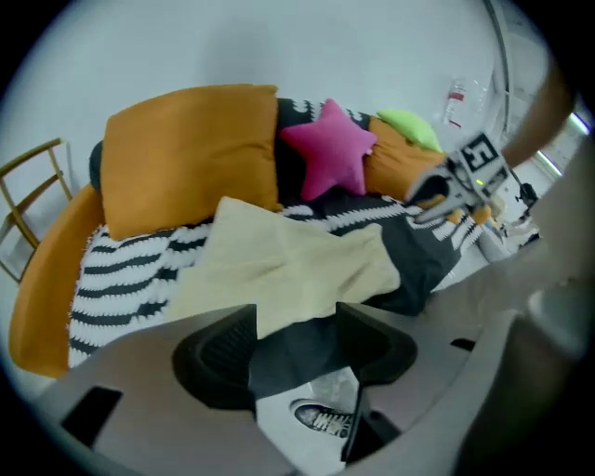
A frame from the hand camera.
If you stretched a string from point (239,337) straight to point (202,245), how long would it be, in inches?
From point (239,337) to point (202,245) it is 10.7in.

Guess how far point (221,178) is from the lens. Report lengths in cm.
Along the camera's viewing axis, point (221,178) is 26.7cm out.

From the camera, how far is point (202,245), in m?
Looking through the camera, point (202,245) is about 0.270m away.

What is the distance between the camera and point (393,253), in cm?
The depth of point (393,253) is 31.3cm.

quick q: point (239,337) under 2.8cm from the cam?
no

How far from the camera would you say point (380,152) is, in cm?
Point (380,152) sits 45.8cm from the camera.

